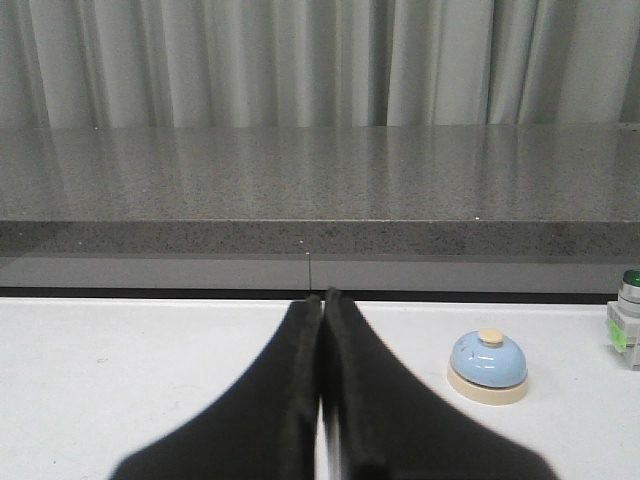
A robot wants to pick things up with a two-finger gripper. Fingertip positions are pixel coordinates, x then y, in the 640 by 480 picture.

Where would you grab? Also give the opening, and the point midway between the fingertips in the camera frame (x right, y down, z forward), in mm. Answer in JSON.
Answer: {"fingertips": [[434, 355], [544, 388]], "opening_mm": 88, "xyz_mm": [136, 126, 406]}

